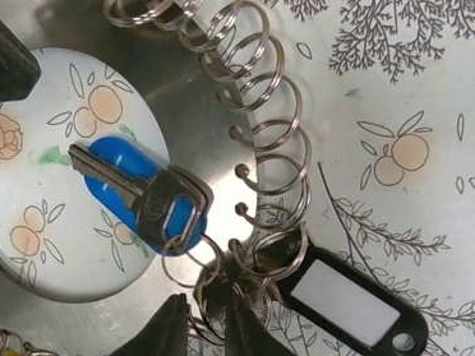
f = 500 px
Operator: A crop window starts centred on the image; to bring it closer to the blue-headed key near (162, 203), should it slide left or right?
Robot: Left
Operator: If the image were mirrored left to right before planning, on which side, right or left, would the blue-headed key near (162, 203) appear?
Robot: Right
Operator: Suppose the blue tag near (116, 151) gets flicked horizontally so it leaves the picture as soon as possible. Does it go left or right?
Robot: Left
